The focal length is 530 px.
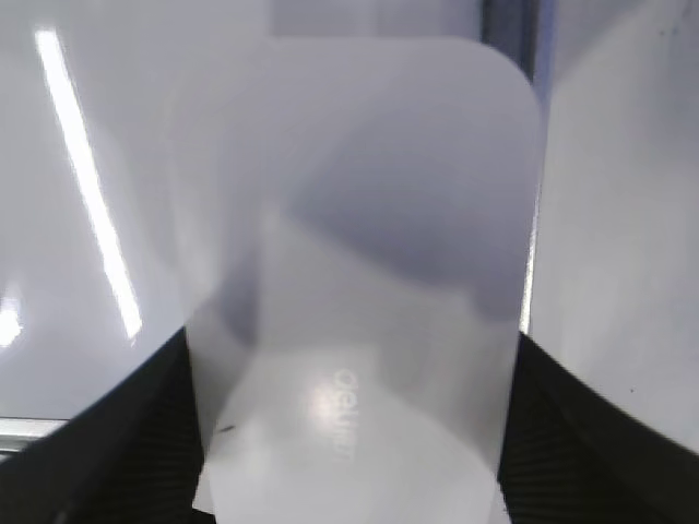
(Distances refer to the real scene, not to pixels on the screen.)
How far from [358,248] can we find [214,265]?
2.5 cm

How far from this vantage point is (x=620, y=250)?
0.176 meters

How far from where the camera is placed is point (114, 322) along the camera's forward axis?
20.4cm

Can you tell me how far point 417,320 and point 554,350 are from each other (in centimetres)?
12.4

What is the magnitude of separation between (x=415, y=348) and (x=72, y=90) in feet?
0.447

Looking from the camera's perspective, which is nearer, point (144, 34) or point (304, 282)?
point (304, 282)

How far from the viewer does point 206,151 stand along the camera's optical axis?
85 mm

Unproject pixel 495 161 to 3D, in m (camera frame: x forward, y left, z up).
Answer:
(0.084, -0.022, 0.013)

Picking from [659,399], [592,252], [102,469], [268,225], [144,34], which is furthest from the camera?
[659,399]

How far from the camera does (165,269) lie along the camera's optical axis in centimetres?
19.1

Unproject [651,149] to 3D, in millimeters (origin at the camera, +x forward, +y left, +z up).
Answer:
(160, -88, 28)

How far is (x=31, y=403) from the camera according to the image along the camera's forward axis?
0.226 m

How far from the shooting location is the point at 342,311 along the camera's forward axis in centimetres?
9.3

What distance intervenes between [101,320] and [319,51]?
164mm

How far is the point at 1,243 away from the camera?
19.3cm

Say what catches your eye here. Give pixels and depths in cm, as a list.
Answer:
- eraser [360, 284]: 9.1 cm

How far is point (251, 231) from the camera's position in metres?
0.089

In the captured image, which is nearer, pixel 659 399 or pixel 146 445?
pixel 146 445
